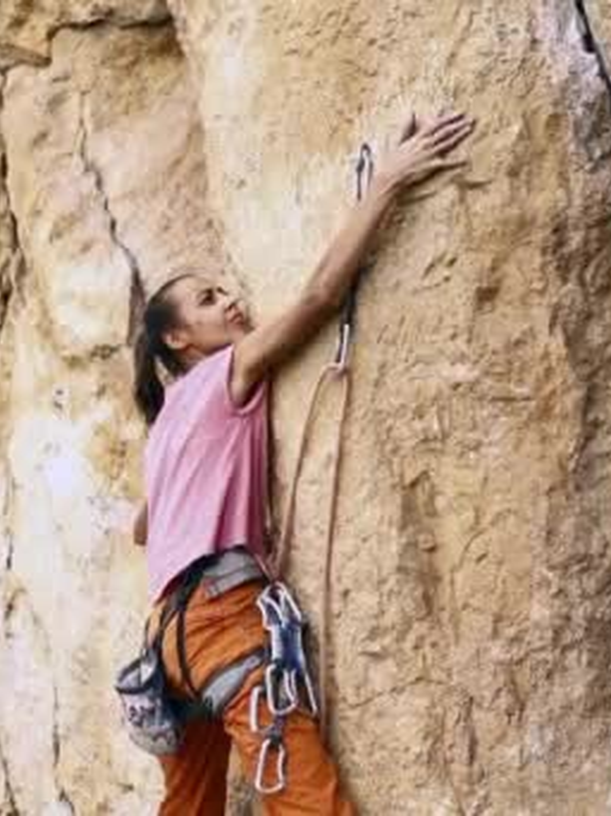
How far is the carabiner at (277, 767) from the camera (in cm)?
433.2
